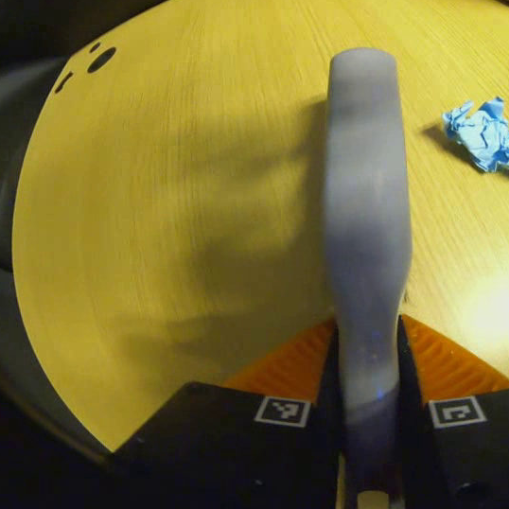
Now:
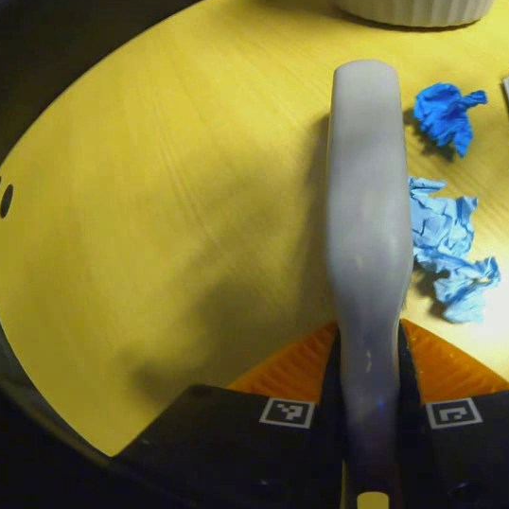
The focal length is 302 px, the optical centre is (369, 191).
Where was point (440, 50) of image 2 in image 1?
out of view
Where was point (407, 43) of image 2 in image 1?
out of view
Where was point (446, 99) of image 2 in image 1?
out of view
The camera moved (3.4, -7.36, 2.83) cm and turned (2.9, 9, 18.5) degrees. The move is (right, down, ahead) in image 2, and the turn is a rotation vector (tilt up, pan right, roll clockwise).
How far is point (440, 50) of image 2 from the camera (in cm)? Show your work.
In image 1: out of view, so can't triangulate
Depth: about 24.2 cm
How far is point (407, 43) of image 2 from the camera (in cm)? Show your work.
In image 1: out of view, so can't triangulate
Depth: about 24.6 cm
